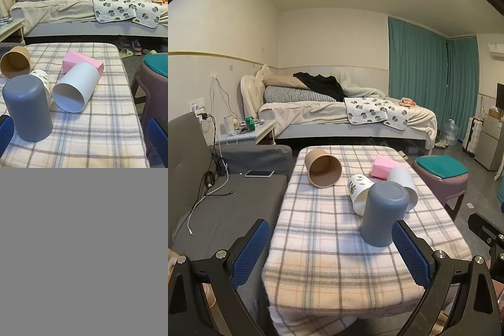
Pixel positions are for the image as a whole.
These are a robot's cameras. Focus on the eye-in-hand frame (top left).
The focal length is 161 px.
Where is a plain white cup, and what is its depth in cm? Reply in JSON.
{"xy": [76, 86], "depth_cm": 28.8}
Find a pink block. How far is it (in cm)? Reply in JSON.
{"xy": [72, 58], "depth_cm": 41.1}
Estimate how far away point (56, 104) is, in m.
0.340
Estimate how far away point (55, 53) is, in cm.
58.5
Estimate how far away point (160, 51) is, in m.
1.762
